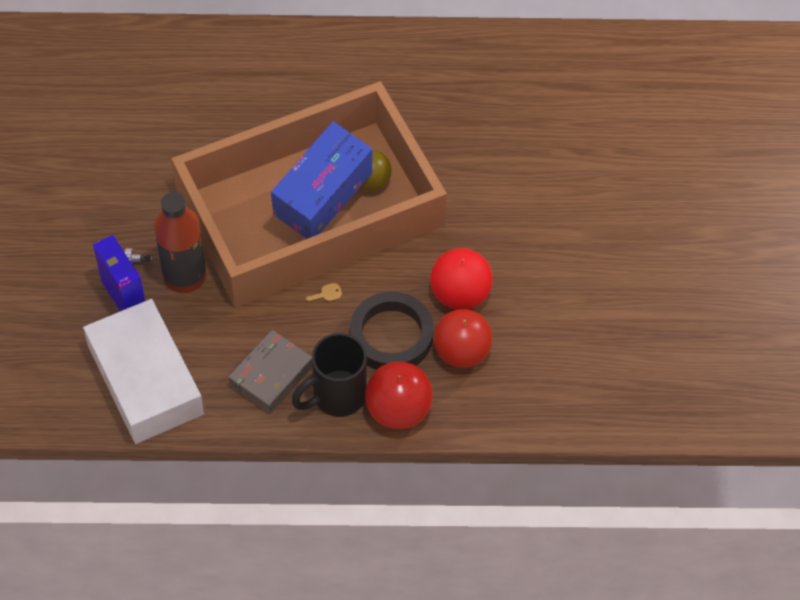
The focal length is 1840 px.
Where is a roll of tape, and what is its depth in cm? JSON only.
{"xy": [398, 305], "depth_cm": 235.3}
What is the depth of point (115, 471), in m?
3.208
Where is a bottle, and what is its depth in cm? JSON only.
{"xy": [179, 245], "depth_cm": 227.8}
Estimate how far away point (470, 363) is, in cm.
229.1
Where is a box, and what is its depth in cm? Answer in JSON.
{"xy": [270, 371], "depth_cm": 229.0}
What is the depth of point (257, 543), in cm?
169.8
